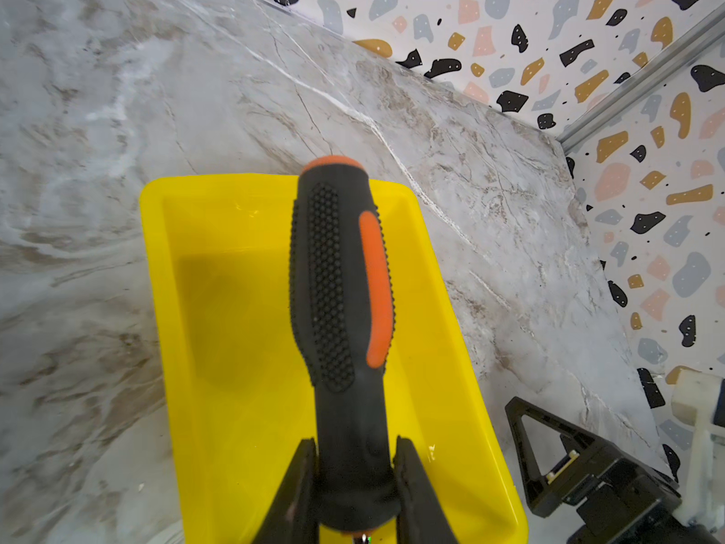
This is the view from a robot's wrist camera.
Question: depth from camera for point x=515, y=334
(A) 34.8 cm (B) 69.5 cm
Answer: A

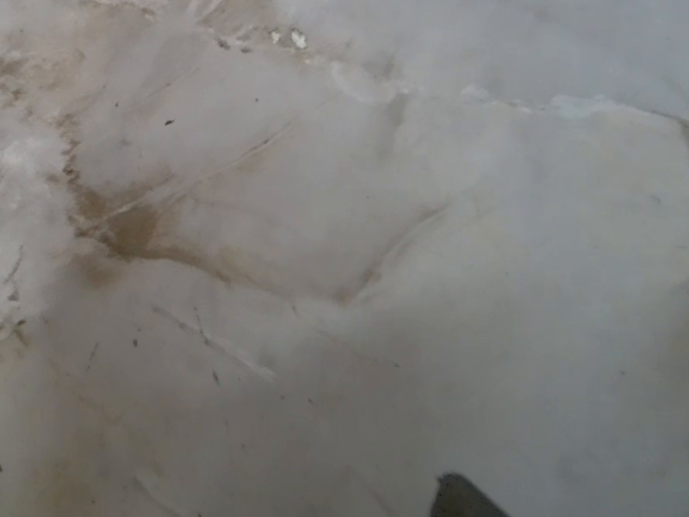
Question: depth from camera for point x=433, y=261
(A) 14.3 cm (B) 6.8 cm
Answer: A

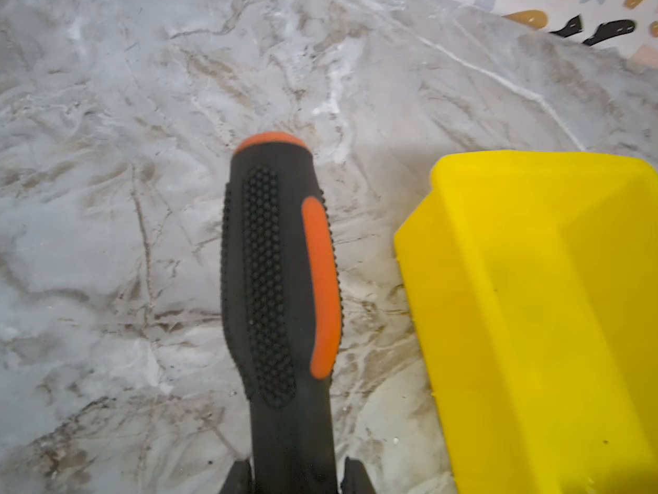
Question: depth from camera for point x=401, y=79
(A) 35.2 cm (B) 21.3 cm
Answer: A

